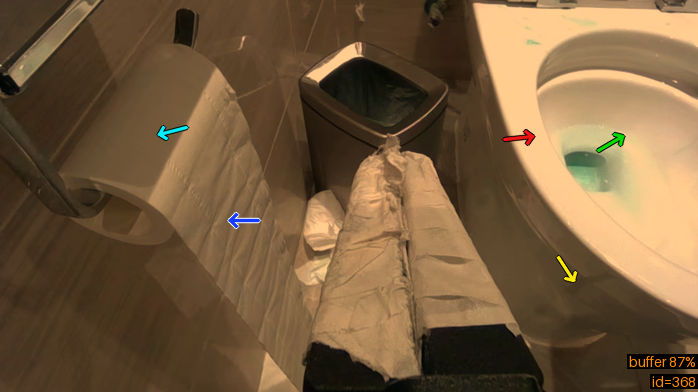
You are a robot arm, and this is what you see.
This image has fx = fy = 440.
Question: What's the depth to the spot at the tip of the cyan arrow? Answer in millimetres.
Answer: 230 millimeters

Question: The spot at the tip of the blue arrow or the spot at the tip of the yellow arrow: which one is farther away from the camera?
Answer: The spot at the tip of the yellow arrow

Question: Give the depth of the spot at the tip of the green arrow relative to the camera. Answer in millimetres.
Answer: 658 millimeters

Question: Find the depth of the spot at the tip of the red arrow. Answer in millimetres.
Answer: 478 millimeters

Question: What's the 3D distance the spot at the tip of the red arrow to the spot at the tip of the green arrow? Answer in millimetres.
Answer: 283 millimeters

